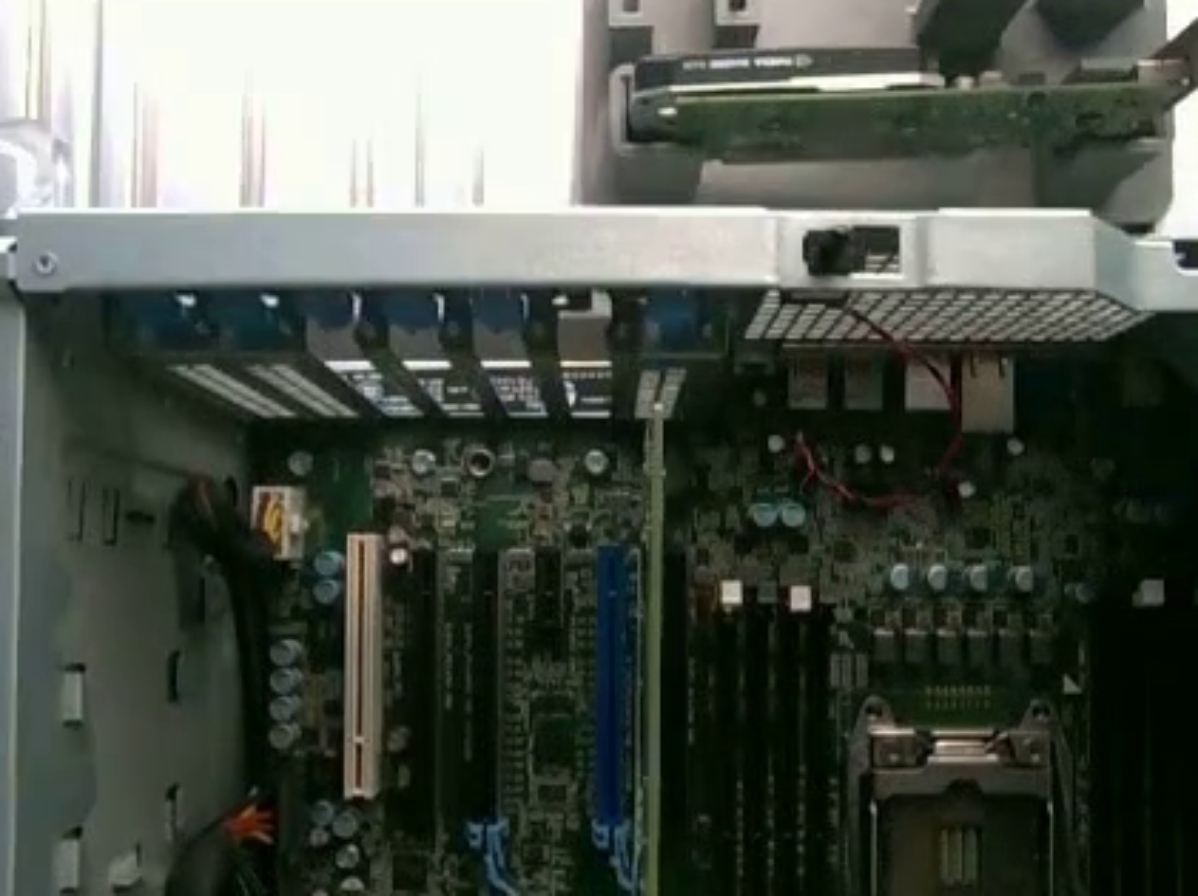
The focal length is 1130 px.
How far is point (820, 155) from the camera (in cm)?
36.9
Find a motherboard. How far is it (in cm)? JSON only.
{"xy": [701, 726], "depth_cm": 37.5}
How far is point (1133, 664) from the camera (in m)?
0.37
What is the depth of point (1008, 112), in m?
0.33
